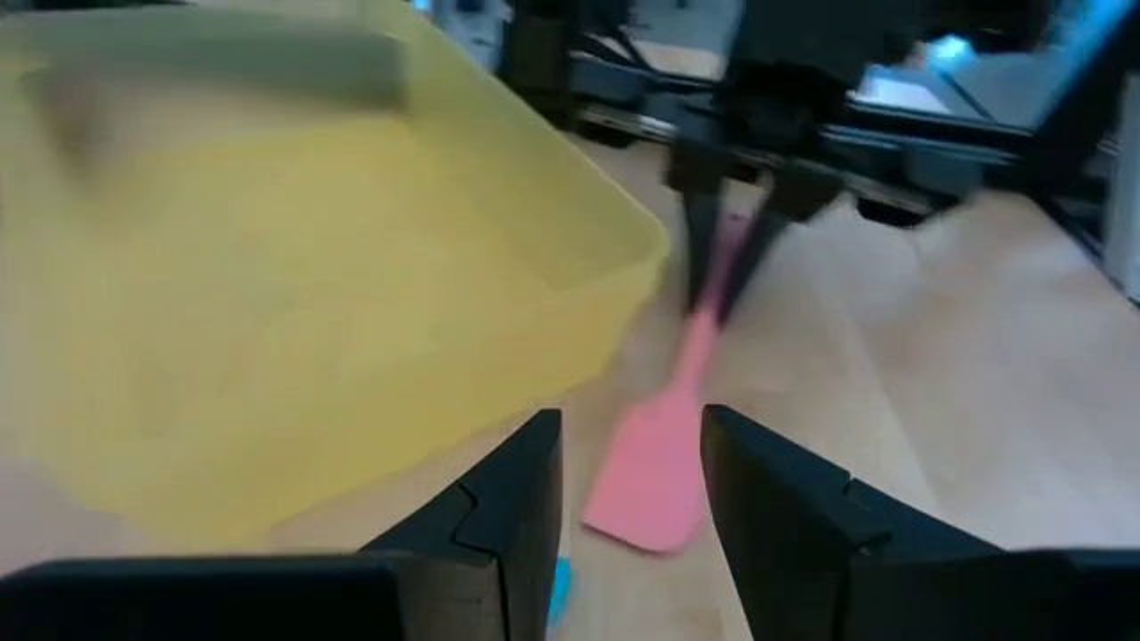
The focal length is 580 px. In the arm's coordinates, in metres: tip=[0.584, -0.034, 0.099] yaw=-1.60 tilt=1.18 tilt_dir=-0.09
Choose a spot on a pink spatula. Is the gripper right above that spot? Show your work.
Pink spatula: pixel (651, 472)
Where the gripper would land: (564, 616)
Gap right in the image ≈ 0.030 m
Gap up in the image ≈ 0.052 m
Image right, in the arm's axes = (cos(yaw), sin(yaw)) = (cos(-1.60), sin(-1.60)) = (-0.029, -1.000)
Image up, in the arm's axes = (-sin(yaw), cos(yaw)) = (1.000, -0.029)
Move = gap right × image right + gap up × image up = 0.030 × (-0.029, -1.000) + 0.052 × (1.000, -0.029) = (0.051, -0.032) m
Target = tip + move = (0.584, -0.034) + (0.051, -0.032) = (0.635, -0.066) m
Length of the move = √(0.051² + (-0.032)²) = 0.060 m
Lined up (within 0.02 m)? 0.060 ≥ 0.02, so no
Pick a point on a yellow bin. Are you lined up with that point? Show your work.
Yellow bin: pixel (268, 305)
Where the gripper would land: (564, 616)
Gap right in the image ≈ -0.128 m
Gap up in the image ≈ 0.116 m
Image right, in the arm's axes = (cos(yaw), sin(yaw)) = (cos(-1.60), sin(-1.60)) = (-0.029, -1.000)
Image up, in the arm's axes = (-sin(yaw), cos(yaw)) = (1.000, -0.029)
Move = gap right × image right + gap up × image up = -0.128 × (-0.029, -1.000) + 0.116 × (1.000, -0.029) = (0.120, 0.125) m
Target = tip + move = (0.584, -0.034) + (0.120, 0.125) = (0.704, 0.091) m
Length of the move = √(0.120² + 0.125²) = 0.173 m
Lined up (within 0.02 m)? 0.173 ≥ 0.02, so no
